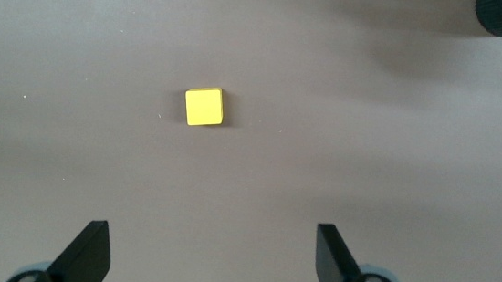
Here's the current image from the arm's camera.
> Find how much the yellow block is above or below the end effector axis, per the wrist camera.
2.3 cm up
> How far should the hand move laterally to line up with the yellow block?
3.7 cm to the left
